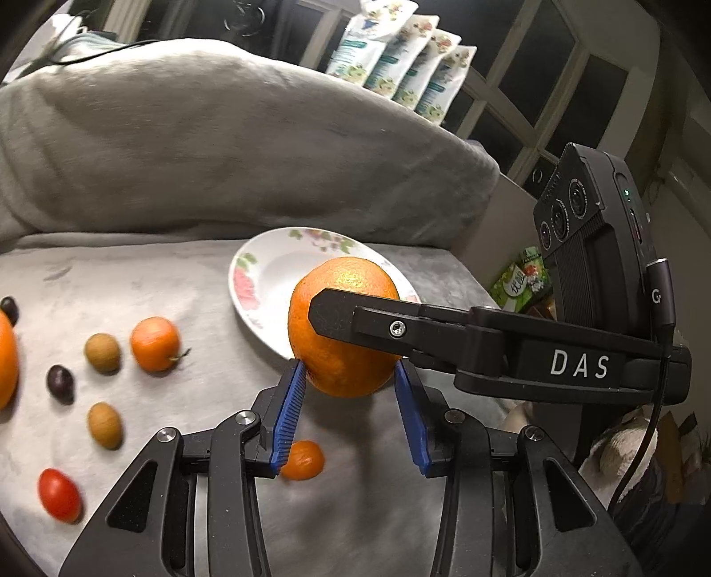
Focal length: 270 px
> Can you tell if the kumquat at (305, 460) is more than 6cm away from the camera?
yes
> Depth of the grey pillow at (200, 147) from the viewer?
I'd say 18.5cm.
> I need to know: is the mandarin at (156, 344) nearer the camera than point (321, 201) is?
yes
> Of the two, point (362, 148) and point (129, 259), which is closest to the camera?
Point (129, 259), it seems.
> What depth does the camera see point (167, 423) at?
The depth is 12.8cm.
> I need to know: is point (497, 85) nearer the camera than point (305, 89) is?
no
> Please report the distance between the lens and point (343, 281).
Its depth is about 12.5cm.
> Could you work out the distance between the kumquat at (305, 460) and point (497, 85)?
Just about 169.2cm.
